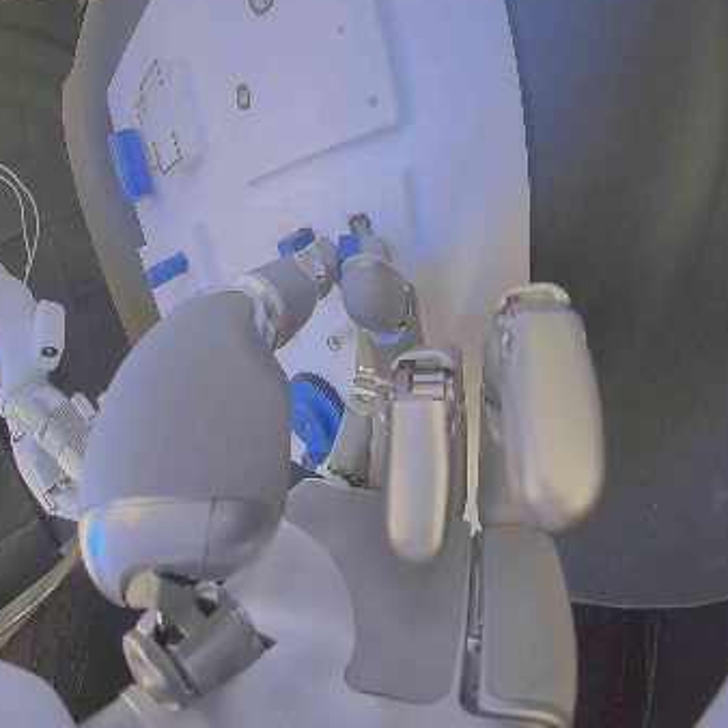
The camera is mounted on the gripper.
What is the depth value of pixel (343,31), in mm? 98 mm
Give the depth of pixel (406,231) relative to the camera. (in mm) 134 mm
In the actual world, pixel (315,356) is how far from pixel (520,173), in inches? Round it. 6 in
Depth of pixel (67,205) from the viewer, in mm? 661 mm
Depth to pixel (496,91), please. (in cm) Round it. 9 cm
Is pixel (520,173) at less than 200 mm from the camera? Yes
